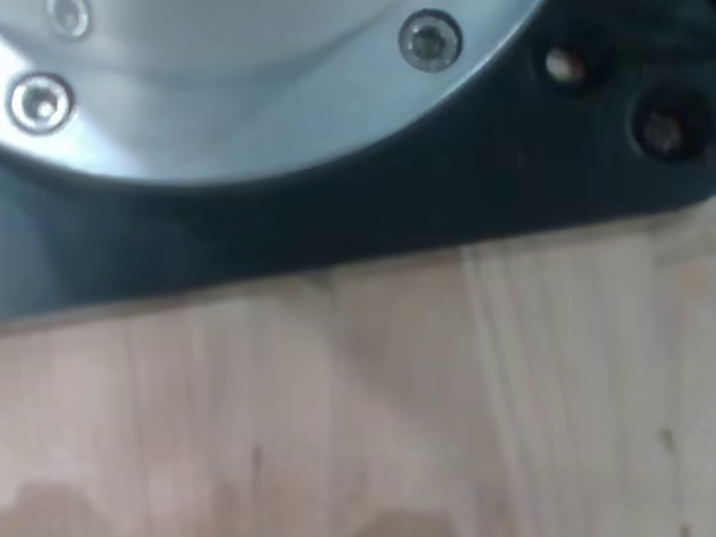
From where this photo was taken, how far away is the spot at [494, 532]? 17.4 cm
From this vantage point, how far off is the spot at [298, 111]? 16.3 cm
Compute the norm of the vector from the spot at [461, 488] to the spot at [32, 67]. 8.4 cm
